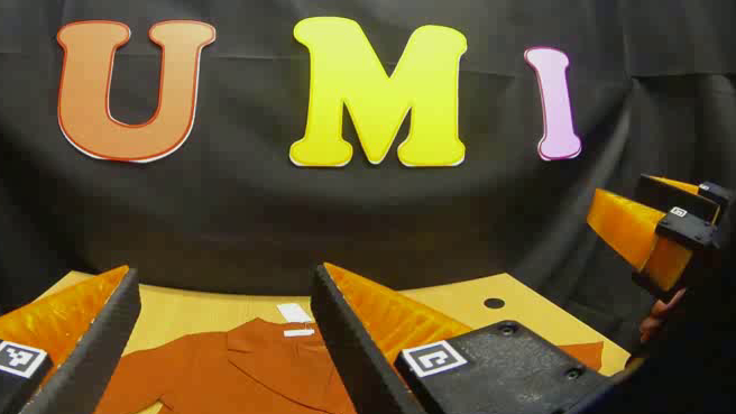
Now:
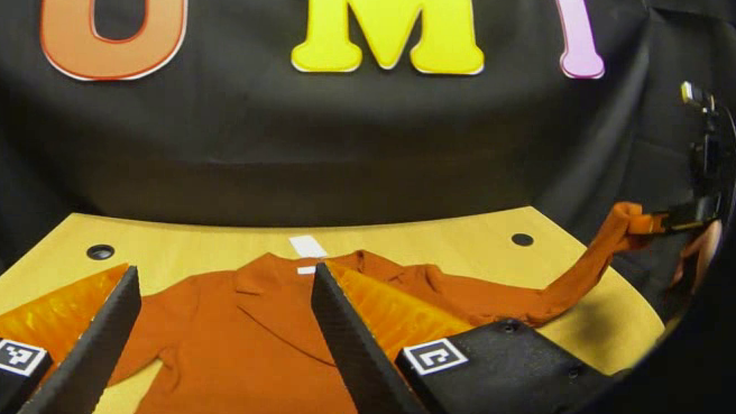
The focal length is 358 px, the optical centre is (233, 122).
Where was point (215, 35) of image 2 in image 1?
[221, 125]
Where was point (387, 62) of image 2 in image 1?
[376, 157]
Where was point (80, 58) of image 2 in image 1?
[93, 137]
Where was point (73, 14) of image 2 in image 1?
[90, 93]
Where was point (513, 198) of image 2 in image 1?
[487, 268]
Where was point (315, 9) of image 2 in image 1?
[314, 108]
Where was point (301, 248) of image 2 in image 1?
[287, 314]
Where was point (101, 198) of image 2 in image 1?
[101, 261]
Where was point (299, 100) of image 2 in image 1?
[292, 189]
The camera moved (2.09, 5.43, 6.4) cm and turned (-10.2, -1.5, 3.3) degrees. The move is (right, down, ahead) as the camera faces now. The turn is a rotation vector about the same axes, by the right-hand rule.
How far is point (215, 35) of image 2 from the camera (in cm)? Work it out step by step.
Same point in image 1: (221, 125)
Lens distortion: too large to triangulate
Depth ~ 57.2 cm
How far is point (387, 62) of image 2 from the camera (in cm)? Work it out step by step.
Same point in image 1: (376, 157)
Lens distortion: too large to triangulate
Depth ~ 54.3 cm
